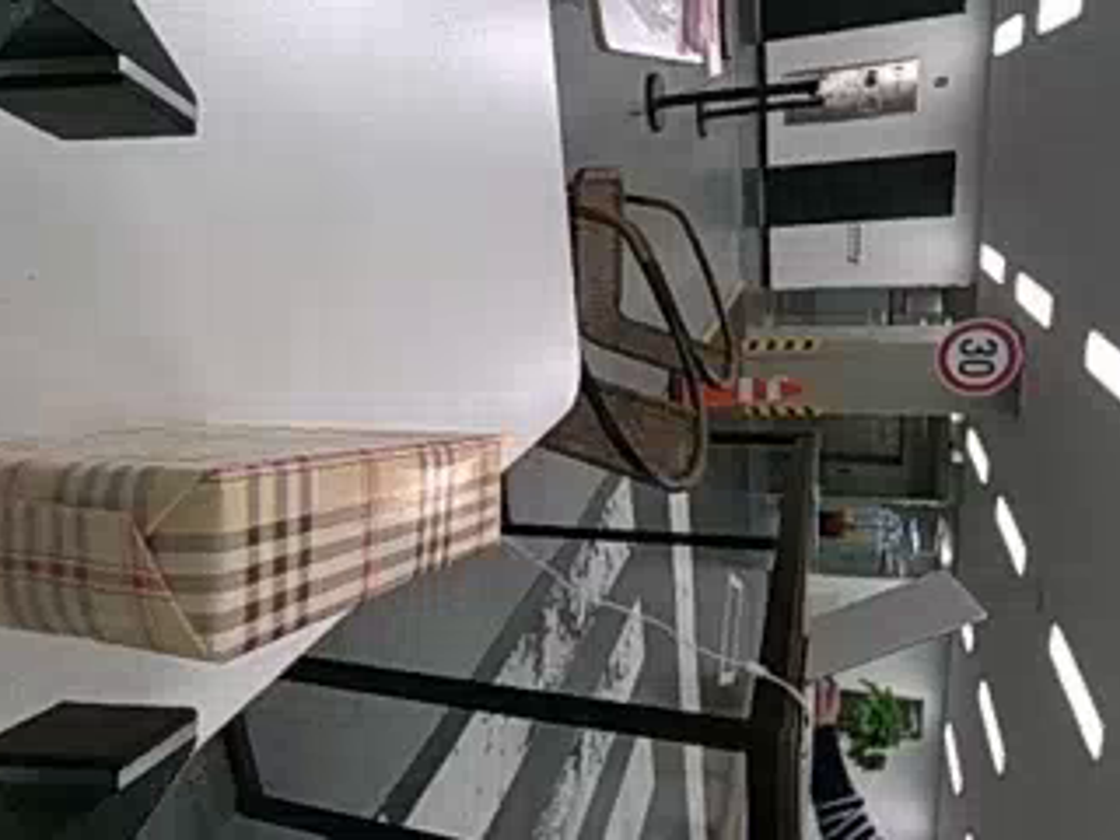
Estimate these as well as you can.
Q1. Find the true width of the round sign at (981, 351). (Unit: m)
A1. 0.46

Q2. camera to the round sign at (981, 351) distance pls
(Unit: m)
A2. 4.35

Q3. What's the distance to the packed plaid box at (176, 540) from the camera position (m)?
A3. 0.12

